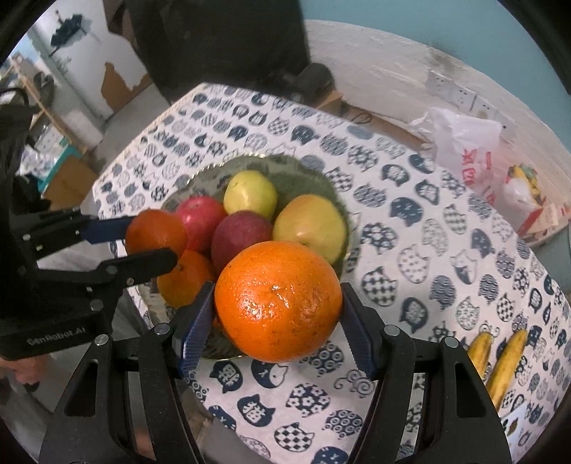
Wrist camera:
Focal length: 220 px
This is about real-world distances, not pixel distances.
The vector from the spot at (399, 348) to the spot at (245, 296) has a length of 2.5 inches.
distance from the spot at (143, 221) to the spot at (431, 241) is roughly 10.9 inches
Relative to the camera, the spot at (143, 221) sits at a depth of 5.3 inches.
The spot at (209, 177) and the spot at (360, 131) sit about 9.1 inches from each other.
Of the two, the spot at (360, 131) and the spot at (399, 348), the farther is the spot at (360, 131).
The picture puts the spot at (245, 296) at a depth of 3.5 inches.
The spot at (209, 177) lies at roughly 11.7 inches from the camera.
Seen from the camera, the spot at (421, 288) lies at a depth of 7.5 inches.
